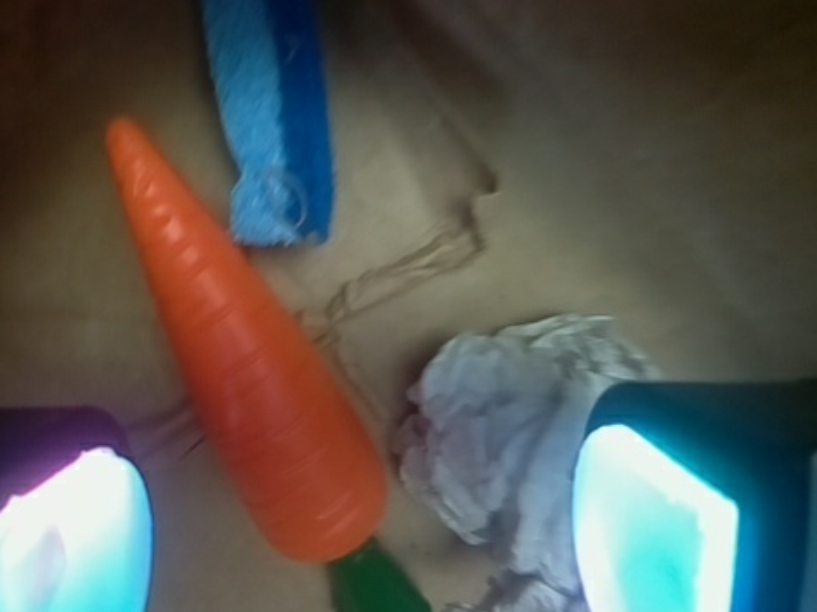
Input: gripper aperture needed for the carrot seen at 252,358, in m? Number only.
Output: 0.024
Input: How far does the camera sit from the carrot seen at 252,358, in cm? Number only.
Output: 10.6
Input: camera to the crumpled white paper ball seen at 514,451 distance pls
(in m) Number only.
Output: 0.105
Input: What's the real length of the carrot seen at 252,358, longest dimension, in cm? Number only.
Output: 9.5
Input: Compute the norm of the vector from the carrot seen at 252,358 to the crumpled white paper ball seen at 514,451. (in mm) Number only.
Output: 52
